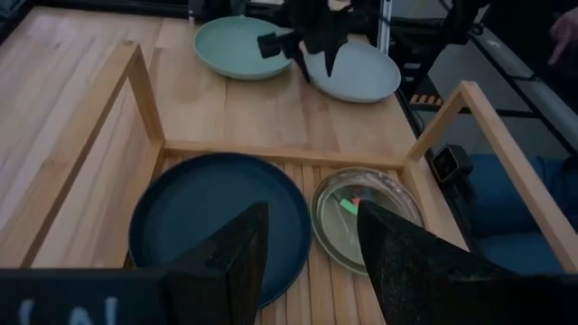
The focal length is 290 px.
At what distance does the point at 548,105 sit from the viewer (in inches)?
93.70

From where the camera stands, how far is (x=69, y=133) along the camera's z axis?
0.702 ft

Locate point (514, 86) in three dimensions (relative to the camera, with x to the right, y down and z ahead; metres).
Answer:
(1.958, -0.691, 2.536)

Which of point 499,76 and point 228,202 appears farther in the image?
point 499,76

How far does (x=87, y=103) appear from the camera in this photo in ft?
0.77

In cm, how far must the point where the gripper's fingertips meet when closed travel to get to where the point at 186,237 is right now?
26.4

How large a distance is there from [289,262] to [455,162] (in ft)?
0.97

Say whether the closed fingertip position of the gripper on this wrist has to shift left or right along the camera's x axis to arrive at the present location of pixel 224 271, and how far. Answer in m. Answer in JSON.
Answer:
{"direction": "left", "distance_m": 0.023}

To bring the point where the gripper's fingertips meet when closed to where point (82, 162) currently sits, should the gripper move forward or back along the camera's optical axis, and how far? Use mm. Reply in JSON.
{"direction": "forward", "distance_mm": 100}

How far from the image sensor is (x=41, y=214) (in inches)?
7.05

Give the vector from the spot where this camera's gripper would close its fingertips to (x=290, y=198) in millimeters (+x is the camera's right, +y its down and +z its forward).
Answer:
(-11, 24, 271)

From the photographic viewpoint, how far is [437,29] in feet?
2.62

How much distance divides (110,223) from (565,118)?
3099mm

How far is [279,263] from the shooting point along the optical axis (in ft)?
1.09

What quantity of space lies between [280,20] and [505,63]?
3.11 metres

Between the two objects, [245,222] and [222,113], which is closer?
[245,222]

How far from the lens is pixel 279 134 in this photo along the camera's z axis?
478 mm

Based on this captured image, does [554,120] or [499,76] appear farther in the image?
[499,76]

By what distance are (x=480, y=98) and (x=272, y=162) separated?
0.905 feet

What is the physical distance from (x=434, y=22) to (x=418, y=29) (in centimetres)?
8.3

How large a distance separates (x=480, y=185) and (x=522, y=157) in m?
0.21

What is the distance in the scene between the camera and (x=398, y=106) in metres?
0.58

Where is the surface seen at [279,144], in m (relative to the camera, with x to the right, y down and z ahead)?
(-0.018, -0.032, 0.465)

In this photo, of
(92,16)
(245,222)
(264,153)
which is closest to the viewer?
(245,222)

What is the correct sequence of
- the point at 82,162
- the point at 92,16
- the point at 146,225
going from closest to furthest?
1. the point at 82,162
2. the point at 146,225
3. the point at 92,16

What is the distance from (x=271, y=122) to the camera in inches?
19.39

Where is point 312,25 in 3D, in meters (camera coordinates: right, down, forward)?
(0.033, -0.209, 0.436)
